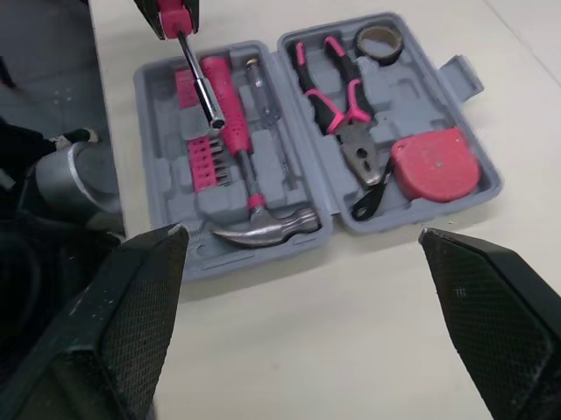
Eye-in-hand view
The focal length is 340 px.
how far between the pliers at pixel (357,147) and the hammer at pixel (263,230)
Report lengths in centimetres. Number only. 9.7
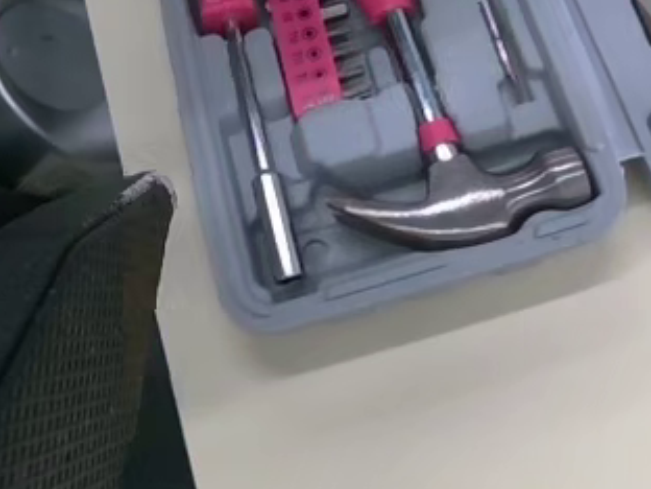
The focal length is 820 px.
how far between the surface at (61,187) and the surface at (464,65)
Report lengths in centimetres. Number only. 20.5
